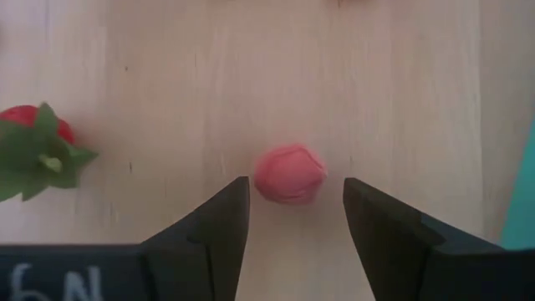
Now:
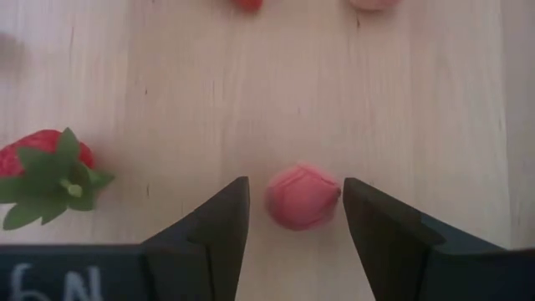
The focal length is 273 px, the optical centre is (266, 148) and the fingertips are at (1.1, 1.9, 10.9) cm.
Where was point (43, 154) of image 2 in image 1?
[21, 129]
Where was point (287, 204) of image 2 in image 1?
[273, 180]
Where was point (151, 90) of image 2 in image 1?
[131, 67]
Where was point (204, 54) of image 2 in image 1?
[185, 33]
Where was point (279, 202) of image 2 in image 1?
[268, 178]
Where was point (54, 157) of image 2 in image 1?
[32, 133]
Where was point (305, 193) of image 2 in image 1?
[291, 170]
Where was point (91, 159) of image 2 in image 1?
[71, 135]
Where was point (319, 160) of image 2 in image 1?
[303, 139]
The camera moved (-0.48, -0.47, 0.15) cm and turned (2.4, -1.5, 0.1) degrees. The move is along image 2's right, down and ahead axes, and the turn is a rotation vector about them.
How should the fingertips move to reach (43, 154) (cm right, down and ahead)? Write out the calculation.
In image 1: (21, 129)
Lens distortion: small
Without the rotation = (21, 129) rotated by (-2.4, 1.5, -0.1) degrees = (34, 141)
Disparity in y = 141 − 154 = -13 px
Pixels from centre = 141 − 148 = -7 px
Depth = (focal length × move down − pixels from centre × move ahead) / disparity = (273 × (-0.47) − (-7) × 0.15) / (-13) = (-128.31 − (-1.05)) / (-13) = -127.26 / (-13) = 9.8 cm
Right of the camera = (x − centre x) × depth / focal length = (43 − 266) × 9.8 / 273 = -8.0 cm
Down from the camera = (y − centre y) × depth / focal length = (154 − 148) × 9.8 / 273 = 0.2 cm
From the fingertips = (right, down, depth) − fingertips = (-8.0, 0.2, 9.8) − (1.1, 1.9, 10.9) = (-9.1, -1.7, -1.1) cm
Would closing now pinch that exact spot? no
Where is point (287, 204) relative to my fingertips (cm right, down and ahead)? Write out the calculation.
In image 1: (273, 180)
Lens distortion: small
Without the rotation = (273, 180) rotated by (-2.4, 1.5, -0.1) degrees = (280, 192)
Disparity in y = 192 − 204 = -12 px
Pixels from centre = 192 − 148 = 44 px
Depth = (focal length × move down − pixels from centre × move ahead) / disparity = (273 × (-0.47) − 44 × 0.15) / (-12) = (-128.31 − 6.6) / (-12) = -134.91 / (-12) = 11.2 cm
Right of the camera = (x − centre x) × depth / focal length = (287 − 266) × 11.2 / 273 = 0.9 cm
Down from the camera = (y − centre y) × depth / focal length = (204 − 148) × 11.2 / 273 = 2.3 cm
From the fingertips = (right, down, depth) − fingertips = (0.9, 2.3, 11.2) − (1.1, 1.9, 10.9) = (-0.2, 0.4, 0.3) cm
Would closing now pinch that exact spot? yes
